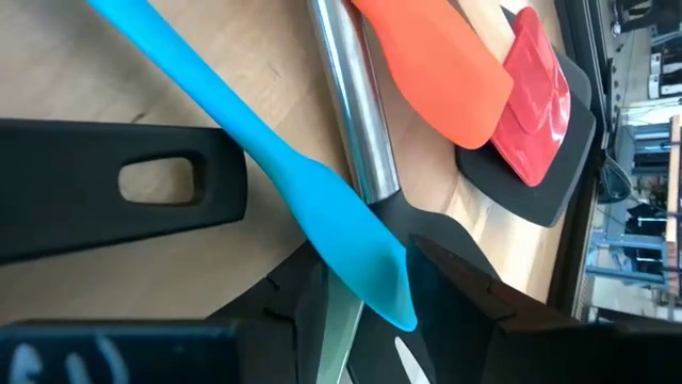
In a straight line, is the slim blue utensil at [360, 251] within 4 cm of where the gripper's fingertips are? -> Yes
Which sideways direction is toward the orange turner at [451, 78] for the gripper, left or right? -> Right
If the goal is to close the gap to the orange turner at [451, 78], should the gripper travel up or down in the image? -> Up
